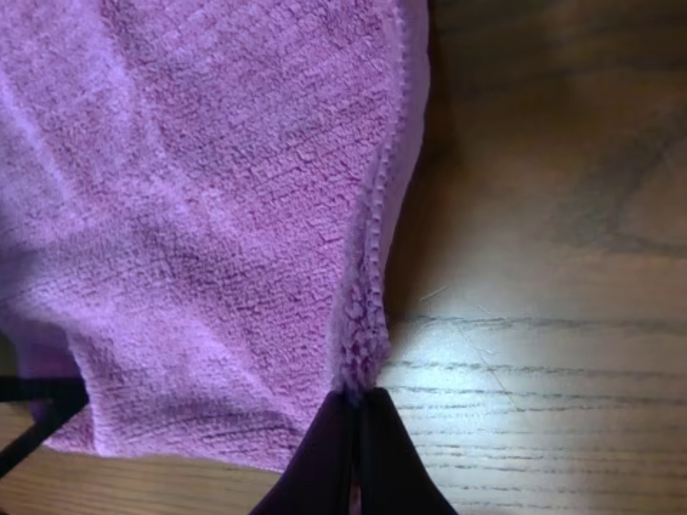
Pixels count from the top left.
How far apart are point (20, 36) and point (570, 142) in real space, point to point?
About 22.0 centimetres.
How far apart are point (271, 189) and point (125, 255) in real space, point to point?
About 7.8 centimetres.
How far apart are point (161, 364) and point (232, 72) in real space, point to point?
About 13.2 centimetres.
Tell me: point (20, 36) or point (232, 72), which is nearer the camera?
Point (232, 72).
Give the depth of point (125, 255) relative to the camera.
About 20.1 centimetres.
